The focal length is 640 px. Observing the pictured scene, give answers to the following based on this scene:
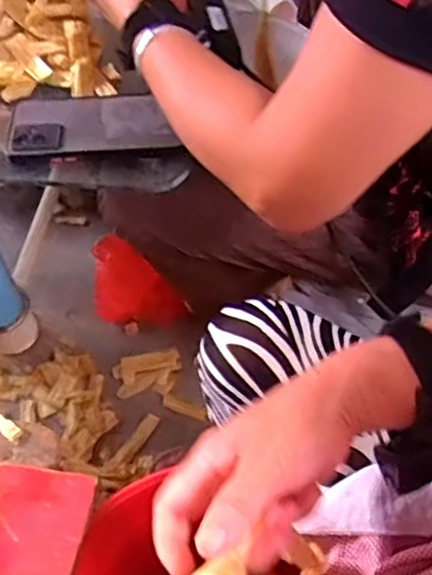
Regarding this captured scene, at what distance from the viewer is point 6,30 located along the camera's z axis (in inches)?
26.80

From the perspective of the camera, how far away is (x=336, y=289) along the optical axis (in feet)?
2.16

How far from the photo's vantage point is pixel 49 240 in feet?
3.74

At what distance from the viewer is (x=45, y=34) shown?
0.68m

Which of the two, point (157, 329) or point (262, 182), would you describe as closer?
point (262, 182)

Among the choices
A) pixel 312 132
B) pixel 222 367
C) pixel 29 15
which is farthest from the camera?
pixel 29 15

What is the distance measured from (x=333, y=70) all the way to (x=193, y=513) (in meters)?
0.26

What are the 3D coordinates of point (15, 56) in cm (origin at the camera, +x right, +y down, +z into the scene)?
(-20.1, -23.2, 67.0)

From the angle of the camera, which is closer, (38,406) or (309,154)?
(309,154)

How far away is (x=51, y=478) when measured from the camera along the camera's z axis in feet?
1.49

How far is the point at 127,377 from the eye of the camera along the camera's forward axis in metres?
0.97

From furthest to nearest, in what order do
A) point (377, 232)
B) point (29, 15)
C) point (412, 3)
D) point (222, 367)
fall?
1. point (29, 15)
2. point (377, 232)
3. point (222, 367)
4. point (412, 3)

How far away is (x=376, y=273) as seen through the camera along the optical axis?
634 mm

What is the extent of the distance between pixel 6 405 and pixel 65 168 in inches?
19.20

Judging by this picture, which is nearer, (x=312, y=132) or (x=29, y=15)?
(x=312, y=132)

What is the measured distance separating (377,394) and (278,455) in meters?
0.07

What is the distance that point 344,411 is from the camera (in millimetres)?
348

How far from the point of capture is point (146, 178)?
0.59 metres

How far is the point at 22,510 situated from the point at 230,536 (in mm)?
185

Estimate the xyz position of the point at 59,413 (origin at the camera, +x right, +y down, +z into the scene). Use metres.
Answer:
(-0.226, 0.185, 0.935)

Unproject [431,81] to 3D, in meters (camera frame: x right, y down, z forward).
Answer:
(0.116, -0.110, 0.346)

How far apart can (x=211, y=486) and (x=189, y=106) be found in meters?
0.27

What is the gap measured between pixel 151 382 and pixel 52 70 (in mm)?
474
